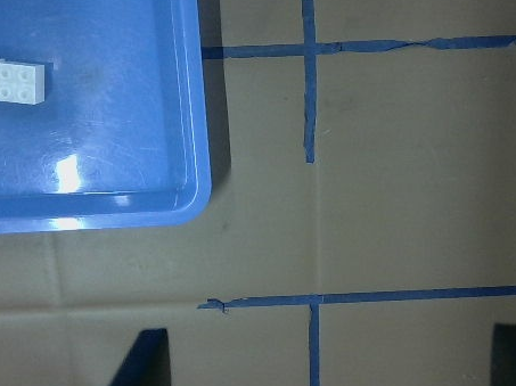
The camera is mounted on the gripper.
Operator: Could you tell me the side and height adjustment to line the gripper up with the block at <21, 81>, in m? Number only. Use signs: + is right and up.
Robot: -0.234, 0.081
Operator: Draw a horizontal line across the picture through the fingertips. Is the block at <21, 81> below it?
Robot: no
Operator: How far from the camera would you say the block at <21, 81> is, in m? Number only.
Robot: 0.439
